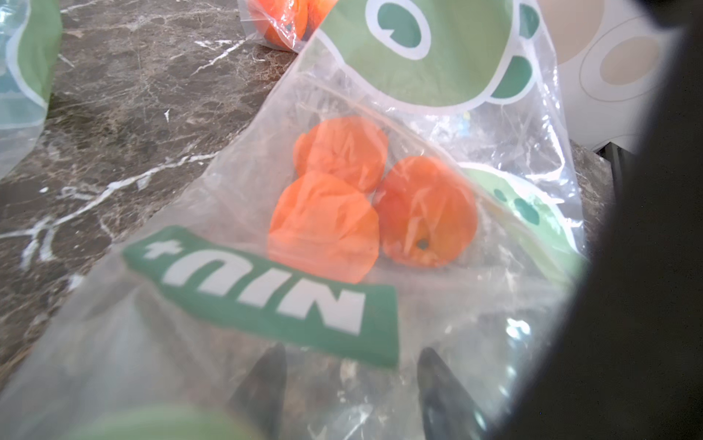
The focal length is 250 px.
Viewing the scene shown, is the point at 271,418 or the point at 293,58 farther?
the point at 293,58

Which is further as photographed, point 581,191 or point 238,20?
point 238,20

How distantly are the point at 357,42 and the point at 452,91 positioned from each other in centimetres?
7.0

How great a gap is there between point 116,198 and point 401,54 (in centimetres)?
21.7

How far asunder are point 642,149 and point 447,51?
0.478 metres

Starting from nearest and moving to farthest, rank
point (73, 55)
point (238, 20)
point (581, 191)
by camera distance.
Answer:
point (73, 55), point (581, 191), point (238, 20)

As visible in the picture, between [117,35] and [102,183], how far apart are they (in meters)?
0.209

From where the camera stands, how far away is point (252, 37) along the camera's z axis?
0.314 metres

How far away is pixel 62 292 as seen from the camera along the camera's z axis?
0.137m

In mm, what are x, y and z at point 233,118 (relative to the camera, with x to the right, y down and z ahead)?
(-117, -94, 243)

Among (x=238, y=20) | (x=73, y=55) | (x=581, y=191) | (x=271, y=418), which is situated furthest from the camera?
(x=238, y=20)

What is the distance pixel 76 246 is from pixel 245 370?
0.129 m

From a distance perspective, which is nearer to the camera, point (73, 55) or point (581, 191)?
point (73, 55)

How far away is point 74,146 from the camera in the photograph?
0.613ft

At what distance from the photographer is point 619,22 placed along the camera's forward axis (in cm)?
35.2

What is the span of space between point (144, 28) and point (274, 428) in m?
0.412

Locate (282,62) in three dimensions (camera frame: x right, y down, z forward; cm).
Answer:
(-9.0, -19.2, 32.0)

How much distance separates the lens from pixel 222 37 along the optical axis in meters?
0.320

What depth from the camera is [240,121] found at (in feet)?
0.800

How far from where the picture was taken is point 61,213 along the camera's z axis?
15.9cm

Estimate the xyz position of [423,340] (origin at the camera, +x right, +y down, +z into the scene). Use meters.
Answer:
(0.050, 0.078, 0.173)

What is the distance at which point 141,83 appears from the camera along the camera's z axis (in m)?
0.239

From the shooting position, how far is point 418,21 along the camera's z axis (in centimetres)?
16.1
